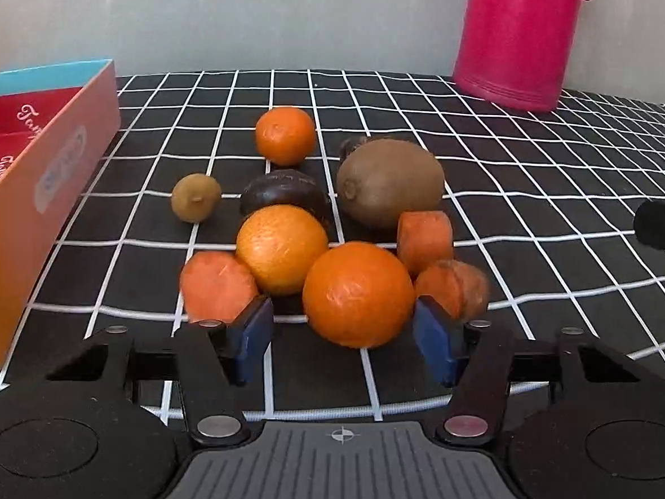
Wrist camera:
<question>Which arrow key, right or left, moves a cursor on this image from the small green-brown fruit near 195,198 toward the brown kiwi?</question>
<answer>Right.</answer>
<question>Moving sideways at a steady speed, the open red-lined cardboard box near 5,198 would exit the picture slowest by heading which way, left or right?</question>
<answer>Right.</answer>
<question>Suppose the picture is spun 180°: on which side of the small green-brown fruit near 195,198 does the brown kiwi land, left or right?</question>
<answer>Left.</answer>
